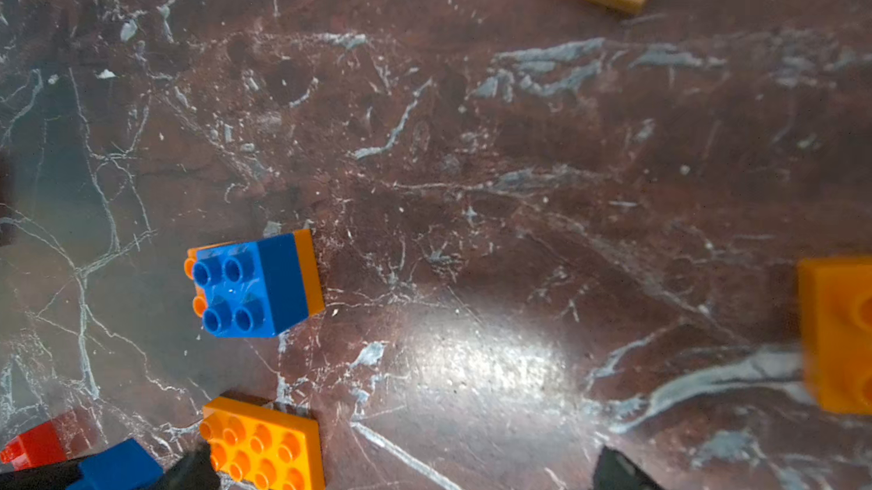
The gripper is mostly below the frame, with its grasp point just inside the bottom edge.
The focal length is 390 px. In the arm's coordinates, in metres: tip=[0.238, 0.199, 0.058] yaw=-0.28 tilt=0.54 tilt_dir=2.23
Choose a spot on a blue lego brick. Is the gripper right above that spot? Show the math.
Blue lego brick: at (120, 469)
Where the gripper would land: (463, 380)
Offset right in the image ≈ -0.121 m
Offset up in the image ≈ -0.040 m
Image right, in the arm's axes = (cos(yaw), sin(yaw)) = (cos(-0.28), sin(-0.28)) = (0.961, -0.276)
Image up, in the arm's axes = (-sin(yaw), cos(yaw)) = (0.276, 0.961)
Move = offset right * image right + offset up * image up = -0.121 * (0.961, -0.276) + (-0.040) * (0.276, 0.961) = (-0.127, -0.005) m
Goal = tip + move = (0.238, 0.199) + (-0.127, -0.005) = (0.111, 0.194) m
Length of the move = sqrt((-0.127)^2 + (-0.005)^2) = 0.127 m
Lined up (within 0.02 m)? 0.127 >= 0.02, so no
